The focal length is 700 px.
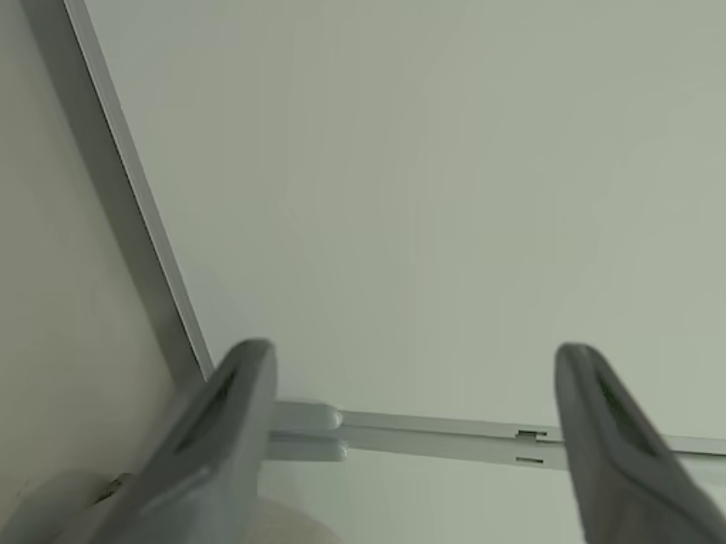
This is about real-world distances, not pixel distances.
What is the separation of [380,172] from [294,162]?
0.083 meters

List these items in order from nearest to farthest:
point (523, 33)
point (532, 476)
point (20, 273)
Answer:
point (523, 33)
point (20, 273)
point (532, 476)

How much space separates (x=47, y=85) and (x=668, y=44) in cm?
60.0

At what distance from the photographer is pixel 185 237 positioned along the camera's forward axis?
2.474 feet

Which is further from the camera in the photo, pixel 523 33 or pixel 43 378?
pixel 43 378

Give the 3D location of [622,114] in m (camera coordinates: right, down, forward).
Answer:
(0.225, -0.135, 0.603)

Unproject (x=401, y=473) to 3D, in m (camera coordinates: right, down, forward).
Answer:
(0.051, 0.260, 0.866)

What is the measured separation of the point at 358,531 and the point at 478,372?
33.1 cm

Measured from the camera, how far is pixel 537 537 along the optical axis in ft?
2.867

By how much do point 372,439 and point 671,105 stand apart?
500 millimetres

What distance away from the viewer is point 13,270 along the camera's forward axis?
27.14 inches

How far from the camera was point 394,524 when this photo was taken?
918mm

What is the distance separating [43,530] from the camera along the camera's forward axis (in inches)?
27.18

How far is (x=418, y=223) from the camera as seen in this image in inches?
27.32

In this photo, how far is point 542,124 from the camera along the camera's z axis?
2.046ft

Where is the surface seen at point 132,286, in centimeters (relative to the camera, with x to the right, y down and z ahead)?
(-28.8, 1.9, 88.9)

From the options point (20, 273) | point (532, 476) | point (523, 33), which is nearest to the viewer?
point (523, 33)

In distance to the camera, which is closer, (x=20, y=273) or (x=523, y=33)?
(x=523, y=33)

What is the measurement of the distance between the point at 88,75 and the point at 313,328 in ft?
1.092

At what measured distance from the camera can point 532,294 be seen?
709 mm

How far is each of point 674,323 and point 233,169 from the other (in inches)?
18.49

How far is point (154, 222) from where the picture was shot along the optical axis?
751mm

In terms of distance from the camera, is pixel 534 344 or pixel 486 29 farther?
pixel 534 344
